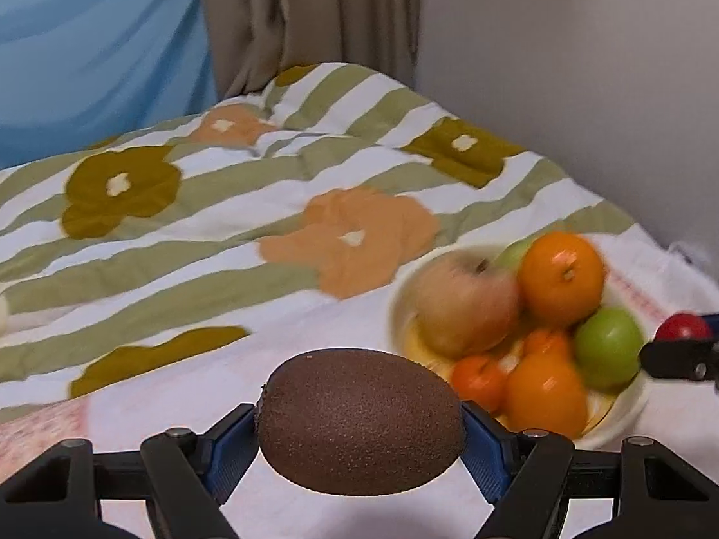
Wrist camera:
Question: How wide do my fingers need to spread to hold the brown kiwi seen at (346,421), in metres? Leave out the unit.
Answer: 0.041

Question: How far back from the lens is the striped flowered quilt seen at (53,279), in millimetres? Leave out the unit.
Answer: 662

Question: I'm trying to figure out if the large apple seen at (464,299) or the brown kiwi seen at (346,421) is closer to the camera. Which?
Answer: brown kiwi

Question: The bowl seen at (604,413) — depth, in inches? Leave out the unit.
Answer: 11.5

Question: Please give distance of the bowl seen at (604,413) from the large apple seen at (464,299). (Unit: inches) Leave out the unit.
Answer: 5.0

